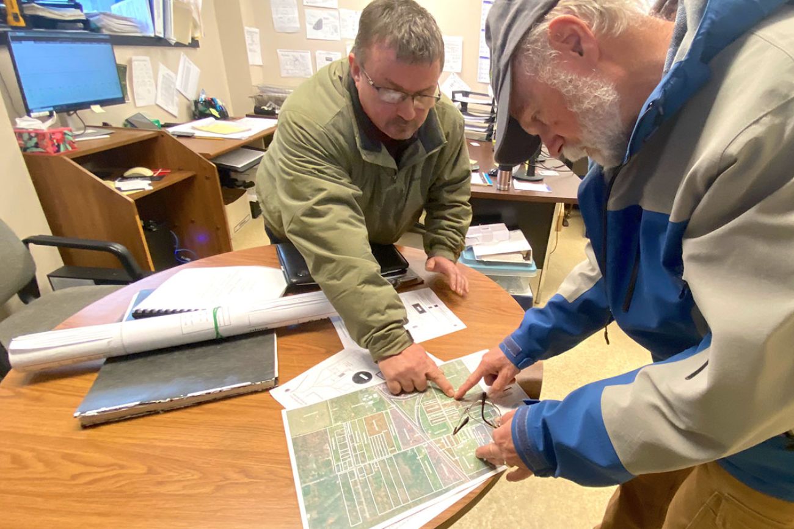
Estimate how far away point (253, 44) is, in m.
3.523
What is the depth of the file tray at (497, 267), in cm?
200.2
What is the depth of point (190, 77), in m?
3.100
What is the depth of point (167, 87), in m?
2.900
